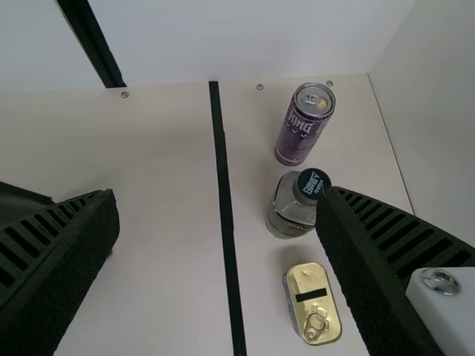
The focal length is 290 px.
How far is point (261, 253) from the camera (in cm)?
44.5
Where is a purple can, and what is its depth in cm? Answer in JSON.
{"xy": [310, 110], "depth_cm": 36.8}
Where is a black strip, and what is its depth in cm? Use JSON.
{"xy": [78, 12], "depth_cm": 40.4}
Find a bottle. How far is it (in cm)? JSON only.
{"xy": [292, 207], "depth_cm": 33.9}
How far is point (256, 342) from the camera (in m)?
0.400
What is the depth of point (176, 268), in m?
0.431
